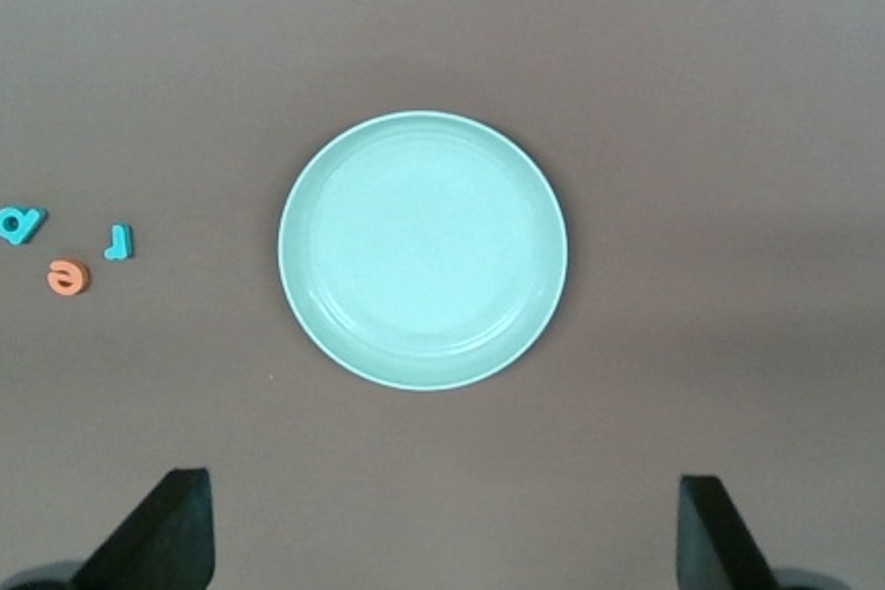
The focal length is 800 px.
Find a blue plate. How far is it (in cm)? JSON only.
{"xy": [425, 240], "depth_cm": 56.7}
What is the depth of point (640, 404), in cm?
59.8
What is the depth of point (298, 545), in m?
0.621
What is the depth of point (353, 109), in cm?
55.3
